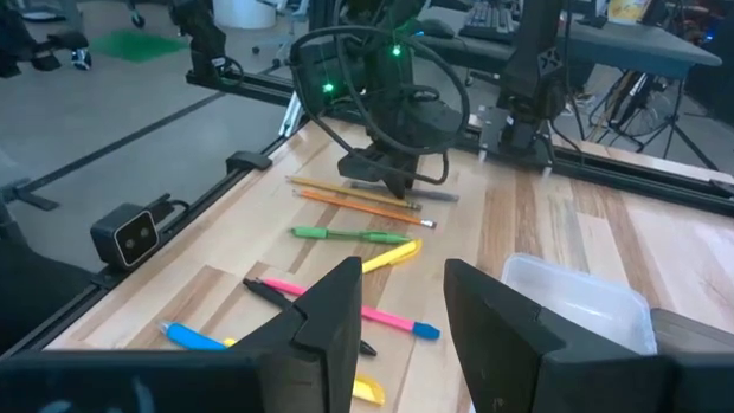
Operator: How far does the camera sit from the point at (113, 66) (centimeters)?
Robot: Roughly 304.7 centimeters
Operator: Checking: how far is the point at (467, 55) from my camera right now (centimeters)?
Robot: Roughly 104.3 centimeters
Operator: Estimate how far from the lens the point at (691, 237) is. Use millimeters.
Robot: Roughly 532 millimeters
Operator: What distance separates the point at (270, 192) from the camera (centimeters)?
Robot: Roughly 50.0 centimeters
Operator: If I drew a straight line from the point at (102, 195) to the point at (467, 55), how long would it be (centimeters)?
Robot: Roughly 170.5 centimeters
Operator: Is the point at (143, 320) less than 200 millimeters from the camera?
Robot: No
